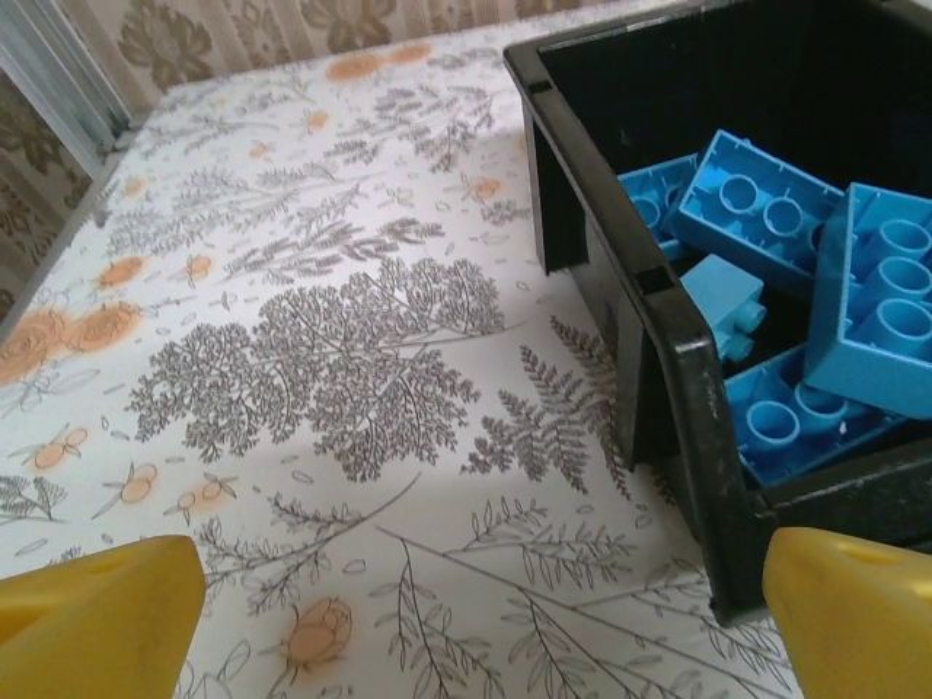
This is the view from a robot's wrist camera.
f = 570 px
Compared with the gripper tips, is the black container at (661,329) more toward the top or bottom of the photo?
top
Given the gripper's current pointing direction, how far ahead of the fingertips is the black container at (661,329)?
3.3 cm
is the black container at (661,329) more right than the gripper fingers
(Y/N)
Y
